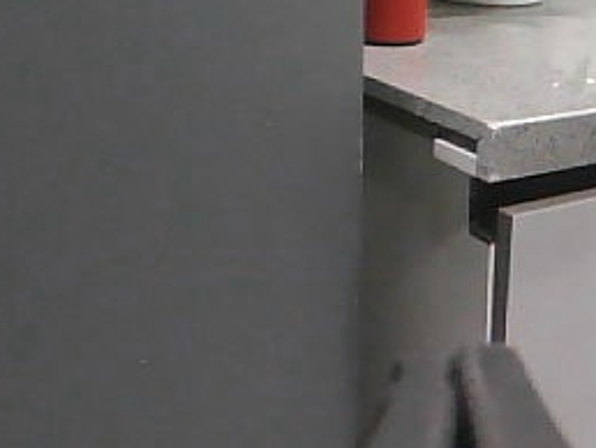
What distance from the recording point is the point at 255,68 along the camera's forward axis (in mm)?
653

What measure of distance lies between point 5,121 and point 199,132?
0.349ft

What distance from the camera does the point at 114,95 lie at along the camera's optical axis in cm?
61.6

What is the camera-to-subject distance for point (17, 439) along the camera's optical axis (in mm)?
635

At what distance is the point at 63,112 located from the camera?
1.977 ft

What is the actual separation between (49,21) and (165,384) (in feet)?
0.716

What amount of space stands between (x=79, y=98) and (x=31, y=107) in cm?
2.5

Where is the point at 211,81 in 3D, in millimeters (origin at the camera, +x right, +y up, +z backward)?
(-48, 79, -641)

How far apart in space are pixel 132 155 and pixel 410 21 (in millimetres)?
472

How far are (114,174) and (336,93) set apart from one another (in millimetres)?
151

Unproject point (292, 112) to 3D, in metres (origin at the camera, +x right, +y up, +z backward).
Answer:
(-0.004, 0.067, -0.680)

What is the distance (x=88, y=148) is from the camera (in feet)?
2.023

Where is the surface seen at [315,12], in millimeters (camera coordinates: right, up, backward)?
(10, 126, -673)

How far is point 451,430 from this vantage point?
0.314 feet

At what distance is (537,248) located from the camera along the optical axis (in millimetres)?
825

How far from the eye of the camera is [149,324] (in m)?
0.662

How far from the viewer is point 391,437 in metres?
0.095
